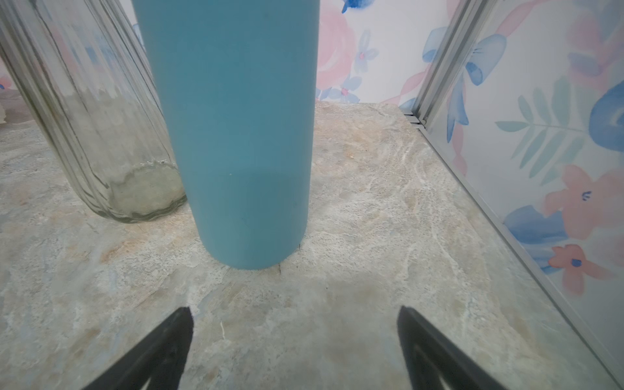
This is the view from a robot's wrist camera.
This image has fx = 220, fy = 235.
Operator: How much space is there between your fingertips and the blue vase in cm?
Robot: Roughly 10.7 cm
